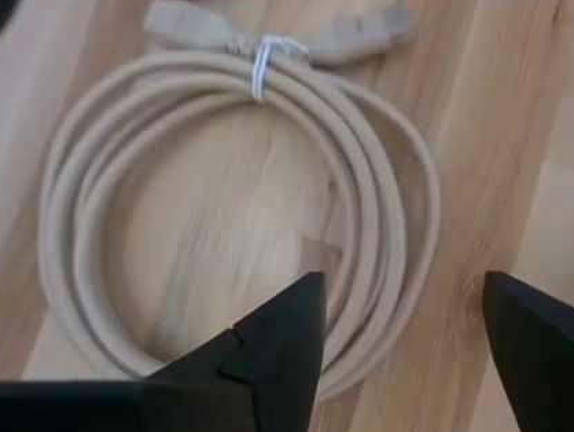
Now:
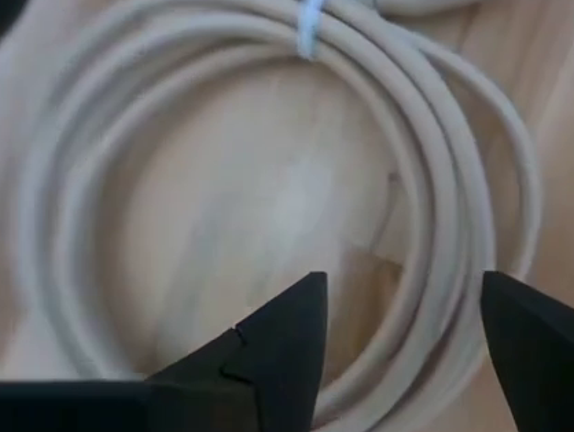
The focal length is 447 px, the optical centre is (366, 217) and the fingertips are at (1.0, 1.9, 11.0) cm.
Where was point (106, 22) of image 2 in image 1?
[104, 86]
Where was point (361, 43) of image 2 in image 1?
[300, 89]
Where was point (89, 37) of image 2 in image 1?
[92, 98]
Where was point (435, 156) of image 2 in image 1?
[361, 171]
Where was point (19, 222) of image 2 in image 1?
[44, 241]
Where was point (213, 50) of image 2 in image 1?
[188, 99]
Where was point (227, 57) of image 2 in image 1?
[199, 104]
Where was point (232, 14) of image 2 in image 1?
[201, 73]
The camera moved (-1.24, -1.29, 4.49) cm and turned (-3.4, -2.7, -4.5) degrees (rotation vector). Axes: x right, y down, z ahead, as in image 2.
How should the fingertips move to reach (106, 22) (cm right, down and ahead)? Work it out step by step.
Same point in image 1: (104, 86)
Lens distortion: small
With the camera's turn undone = (104, 86) rotated by (3.4, 2.7, 4.5) degrees = (138, 41)
Disparity in x = 138 - 106 = 32 px
Pixels from centre = 138 - 366 = -228 px
Depth = (focal length × move right - pixels from centre × move ahead) / disparity = (447 × (-1.24) - (-228) × 4.49) / 32 = (-554.28 - (-1023.72)) / 32 = 469.44 / 32 = 14.7 cm
Right of the camera ≈ -8.7 cm
Down from the camera ≈ -6.5 cm
From the fingertips = (right, down, depth) - fingertips = (-8.7, -6.5, 14.7) - (1.0, 1.9, 11.0) = (-9.7, -8.4, 3.7) cm
Between the fingers? no
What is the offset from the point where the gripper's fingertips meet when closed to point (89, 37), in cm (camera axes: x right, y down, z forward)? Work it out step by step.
Same point in image 1: (92, 98)
Lens distortion: small
With the camera's turn undone = (92, 98) rotated by (3.4, 2.7, 4.5) degrees = (126, 52)
Disparity in x = 126 - 89 = 37 px
Pixels from centre = 126 - 366 = -240 px
Depth = (focal length × move right - pixels from centre × move ahead) / disparity = (447 × (-1.24) - (-240) × 4.49) / 37 = (-554.28 - (-1077.6)) / 37 = 523.32 / 37 = 14.1 cm
Right of the camera = (x - centre x) × depth / focal length = (89 - 366) × 14.1 / 447 = -8.7 cm
Down from the camera = (y - centre y) × depth / focal length = (37 - 217) × 14.1 / 447 = -5.7 cm
From the fingertips = (right, down, depth) - fingertips = (-8.7, -5.7, 14.1) - (1.0, 1.9, 11.0) = (-9.7, -7.6, 3.1) cm
Between the fingers? no
